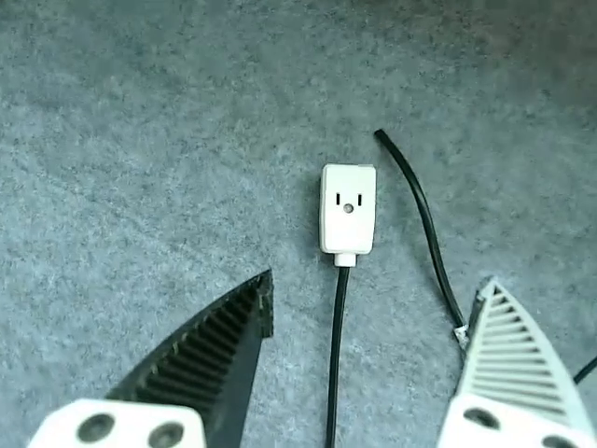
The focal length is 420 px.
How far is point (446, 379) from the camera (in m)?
0.238
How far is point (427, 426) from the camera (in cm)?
23.6
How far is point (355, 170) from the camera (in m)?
0.230
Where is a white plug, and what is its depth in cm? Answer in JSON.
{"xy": [347, 214], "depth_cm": 22.7}
